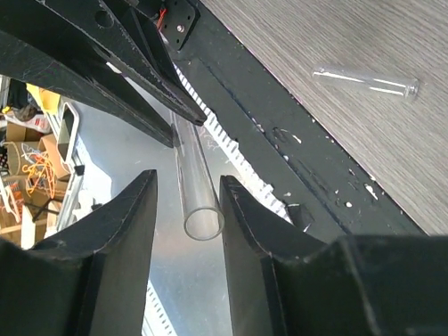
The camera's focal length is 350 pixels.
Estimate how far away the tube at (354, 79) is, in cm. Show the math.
Actual size ≈ 10.3 cm
Edge pixels: (312, 73), (418, 90)
Size in the image = √((418 − 312)² + (90 − 73)²) = 107 px
Distance = focal length × actual size / size in the image = 350 × 10.3 / 107 = 33.7 cm
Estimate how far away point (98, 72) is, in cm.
19.6
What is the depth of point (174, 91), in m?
0.200
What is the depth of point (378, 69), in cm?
32.5
